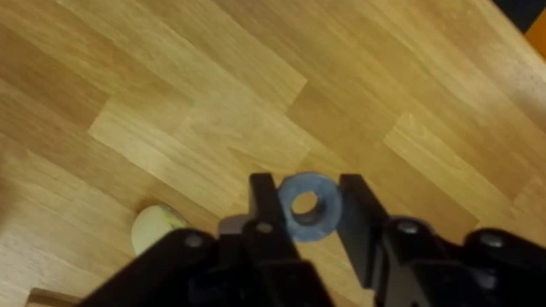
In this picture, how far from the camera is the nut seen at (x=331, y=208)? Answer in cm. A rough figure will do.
17
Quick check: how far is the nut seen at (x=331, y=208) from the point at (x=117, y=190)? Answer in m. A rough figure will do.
0.18
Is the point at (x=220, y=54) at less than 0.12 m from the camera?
no
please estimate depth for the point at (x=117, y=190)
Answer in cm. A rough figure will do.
30
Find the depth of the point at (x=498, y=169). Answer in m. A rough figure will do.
0.40
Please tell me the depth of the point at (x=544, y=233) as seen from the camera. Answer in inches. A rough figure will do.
17
